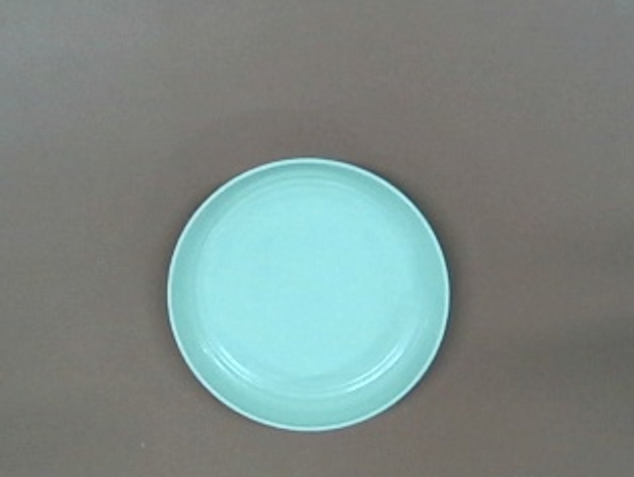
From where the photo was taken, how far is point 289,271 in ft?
1.860

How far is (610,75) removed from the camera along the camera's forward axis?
0.536 metres

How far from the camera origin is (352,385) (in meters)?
0.576

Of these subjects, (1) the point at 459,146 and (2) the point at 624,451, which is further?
(2) the point at 624,451

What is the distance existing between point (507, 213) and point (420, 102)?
0.330 feet

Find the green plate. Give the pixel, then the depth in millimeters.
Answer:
(309,296), 570 millimeters

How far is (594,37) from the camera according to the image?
20.92 inches

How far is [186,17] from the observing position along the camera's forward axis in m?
0.539

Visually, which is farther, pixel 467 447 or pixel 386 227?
pixel 467 447

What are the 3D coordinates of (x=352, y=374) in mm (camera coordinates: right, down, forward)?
(26, 101, 577)

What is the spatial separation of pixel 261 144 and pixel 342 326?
14.4 centimetres

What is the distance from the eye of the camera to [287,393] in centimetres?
57.8

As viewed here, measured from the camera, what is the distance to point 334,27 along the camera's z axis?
0.537m

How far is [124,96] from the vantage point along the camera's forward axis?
0.551 m

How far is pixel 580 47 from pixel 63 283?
406 millimetres

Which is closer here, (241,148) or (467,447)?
(241,148)

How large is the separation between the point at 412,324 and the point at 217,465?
190 millimetres

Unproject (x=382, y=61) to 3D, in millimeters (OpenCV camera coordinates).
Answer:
(45, -122, 540)
